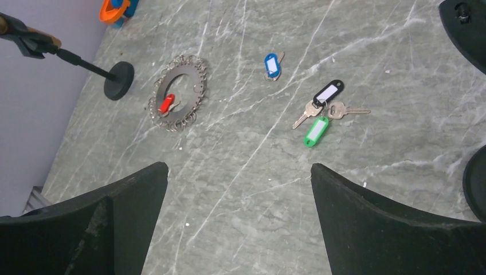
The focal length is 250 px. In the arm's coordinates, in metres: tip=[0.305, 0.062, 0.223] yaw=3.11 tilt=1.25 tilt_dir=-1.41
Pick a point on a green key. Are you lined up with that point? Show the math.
Green key: pixel (318, 129)
Where the gripper would land if lowered straight down: (327, 196)
Offset right in the image ≈ -0.001 m
Offset up in the image ≈ 0.092 m
Image right, in the arm's axes = (cos(yaw), sin(yaw)) = (cos(3.11), sin(3.11)) = (-1.000, 0.032)
Image up, in the arm's axes = (-sin(yaw), cos(yaw)) = (-0.032, -1.000)
Move = offset right × image right + offset up × image up = -0.001 × (-1.000, 0.032) + 0.092 × (-0.032, -1.000) = (-0.002, -0.092) m
Goal = tip + move = (0.305, 0.062) + (-0.002, -0.092) = (0.303, -0.030) m
Length of the move = √((-0.002)² + (-0.092)²) = 0.092 m
Lined up (within 0.02 m)? 0.092 ≥ 0.02, so no
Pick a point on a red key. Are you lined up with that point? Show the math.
Red key: pixel (169, 99)
Where the gripper would land if lowered straight down: (327, 196)
Offset right in the image ≈ -0.308 m
Offset up in the image ≈ 0.213 m
Image right, in the arm's axes = (cos(yaw), sin(yaw)) = (cos(3.11), sin(3.11)) = (-1.000, 0.032)
Image up, in the arm's axes = (-sin(yaw), cos(yaw)) = (-0.032, -1.000)
Move = offset right × image right + offset up × image up = -0.308 × (-1.000, 0.032) + 0.213 × (-0.032, -1.000) = (0.301, -0.223) m
Goal = tip + move = (0.305, 0.062) + (0.301, -0.223) = (0.606, -0.161) m
Length of the move = √(0.301² + (-0.223)²) = 0.375 m
Lined up (within 0.02 m)? 0.375 ≥ 0.02, so no
